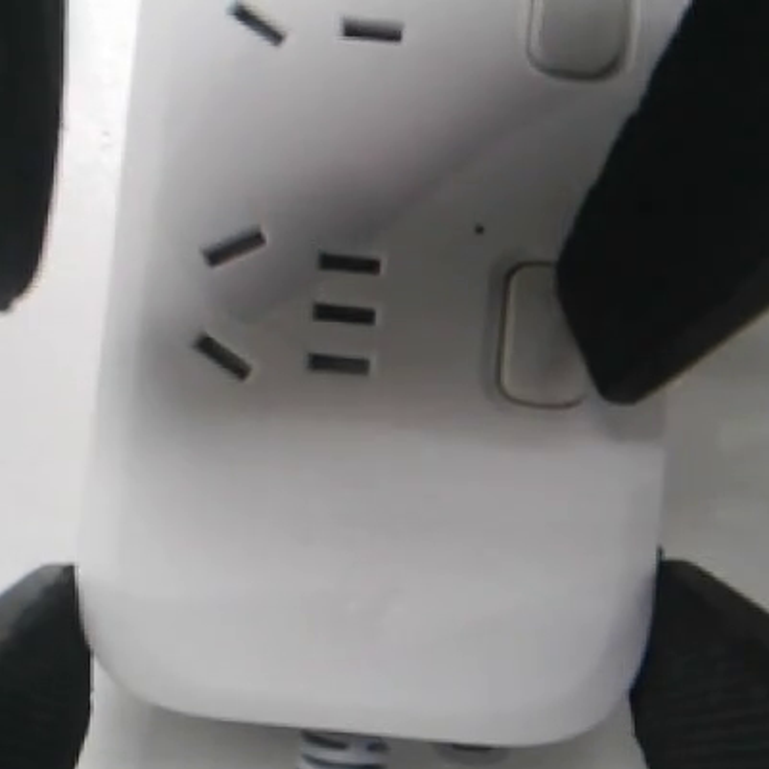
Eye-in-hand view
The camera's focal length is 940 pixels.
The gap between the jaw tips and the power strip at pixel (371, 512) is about 0.022 m.
